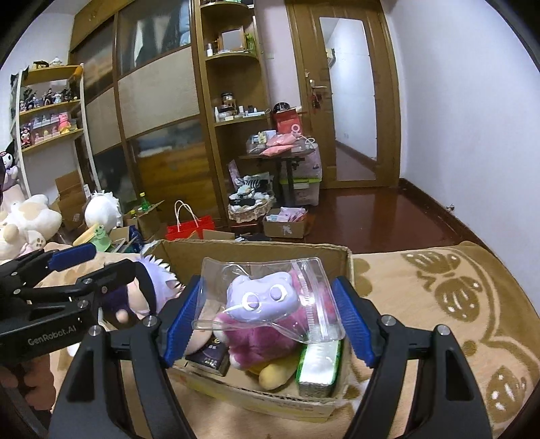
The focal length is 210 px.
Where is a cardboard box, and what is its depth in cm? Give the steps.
Pixel: (274, 229)
Edge pixels: (263, 228), (305, 227)
Size in the image = sqrt((305 - 263)**2 + (228 - 227)**2) = 42 px
Physical size ~ 23.9 cm
Distance = focal length * physical size / size in the image = 210 * 23.9 / 42 = 119.5 cm
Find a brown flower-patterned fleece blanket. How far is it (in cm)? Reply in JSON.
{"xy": [424, 290], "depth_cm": 22.9}
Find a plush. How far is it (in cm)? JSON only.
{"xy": [102, 209], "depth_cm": 82.1}
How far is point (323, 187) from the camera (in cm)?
184.8
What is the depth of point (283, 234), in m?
1.184
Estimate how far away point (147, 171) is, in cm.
133.9
